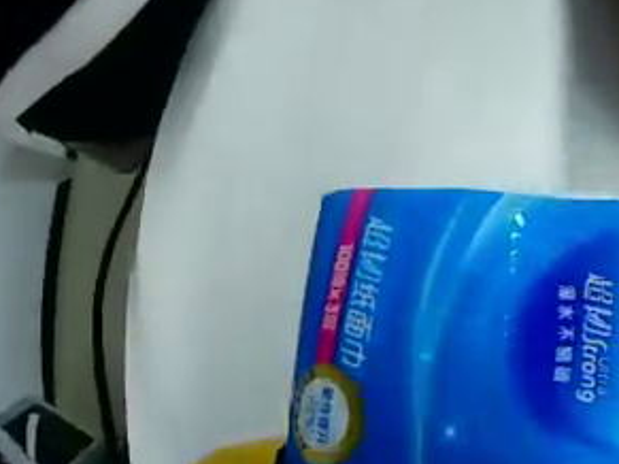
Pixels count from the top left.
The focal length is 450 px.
> Compared with point column 135, row 452, is point column 530, row 103 farther from the camera?
No
> Between point column 235, row 328 and point column 471, row 422, what's closest to the camera? Tell me briefly.
The closer one is point column 471, row 422.
> What is the depth value of point column 435, row 256? Tell me briefly.
Point column 435, row 256 sits about 7.6 centimeters away.
> Please tell me the depth of point column 386, row 433 as seen from the camera. Tell me briefly.
Approximately 7.1 centimeters.
> Compute the depth of point column 383, row 296 in camera coordinates. Tell me briefly.
It's about 7.8 centimeters away.
> Report the point-to-point distance between point column 235, row 328 and point column 383, row 296. Tell me briefly.
I get 11.6 centimeters.
> How much distance lies between point column 135, row 452 and point column 530, row 103, point to point? Tell me briefly.
Looks like 24.1 centimeters.
